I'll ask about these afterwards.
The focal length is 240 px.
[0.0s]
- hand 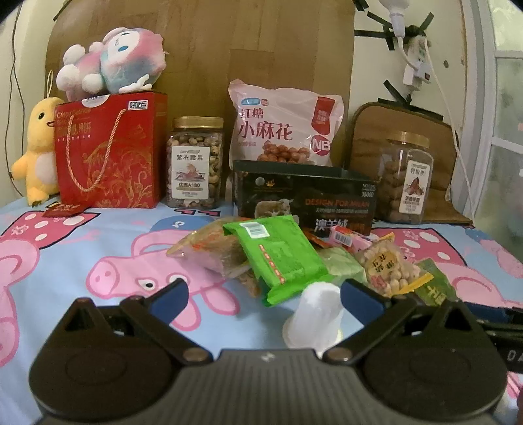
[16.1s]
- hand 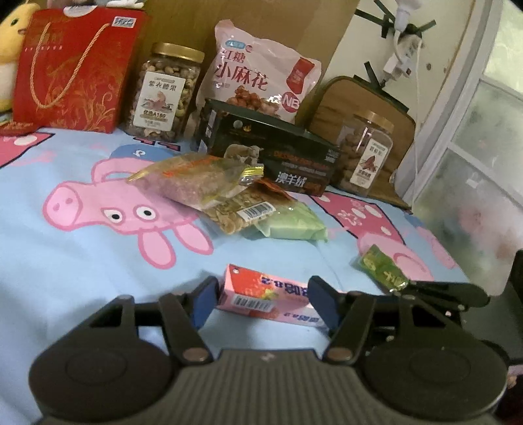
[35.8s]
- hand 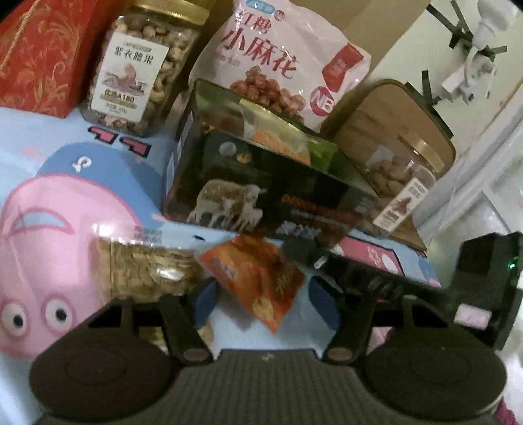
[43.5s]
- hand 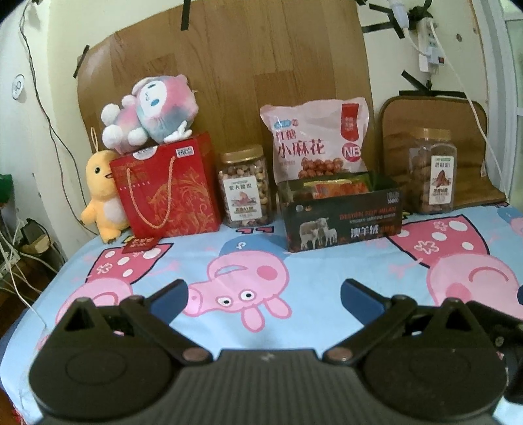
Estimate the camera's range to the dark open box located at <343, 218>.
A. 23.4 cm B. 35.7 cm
B. 35.7 cm
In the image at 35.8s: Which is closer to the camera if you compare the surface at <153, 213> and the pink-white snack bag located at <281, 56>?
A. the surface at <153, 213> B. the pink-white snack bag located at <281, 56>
A. the surface at <153, 213>
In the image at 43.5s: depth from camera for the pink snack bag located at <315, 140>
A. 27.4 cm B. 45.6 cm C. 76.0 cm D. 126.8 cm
B. 45.6 cm
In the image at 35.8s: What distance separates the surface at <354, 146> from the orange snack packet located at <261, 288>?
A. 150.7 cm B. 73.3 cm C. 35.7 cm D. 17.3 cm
C. 35.7 cm
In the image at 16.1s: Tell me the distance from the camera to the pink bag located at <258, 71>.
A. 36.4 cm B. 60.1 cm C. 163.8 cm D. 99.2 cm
A. 36.4 cm
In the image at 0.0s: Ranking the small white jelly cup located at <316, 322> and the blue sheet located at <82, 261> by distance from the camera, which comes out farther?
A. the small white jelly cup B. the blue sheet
B. the blue sheet
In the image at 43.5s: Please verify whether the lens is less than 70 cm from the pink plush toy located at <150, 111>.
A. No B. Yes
B. Yes
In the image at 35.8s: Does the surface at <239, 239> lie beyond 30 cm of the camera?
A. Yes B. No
B. No
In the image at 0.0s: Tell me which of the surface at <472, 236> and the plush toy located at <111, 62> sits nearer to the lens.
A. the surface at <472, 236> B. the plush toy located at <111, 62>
B. the plush toy located at <111, 62>
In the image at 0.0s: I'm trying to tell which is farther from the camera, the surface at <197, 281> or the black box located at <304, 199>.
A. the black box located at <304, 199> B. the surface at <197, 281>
A. the black box located at <304, 199>
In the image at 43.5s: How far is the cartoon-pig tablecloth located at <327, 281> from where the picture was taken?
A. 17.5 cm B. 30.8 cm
B. 30.8 cm
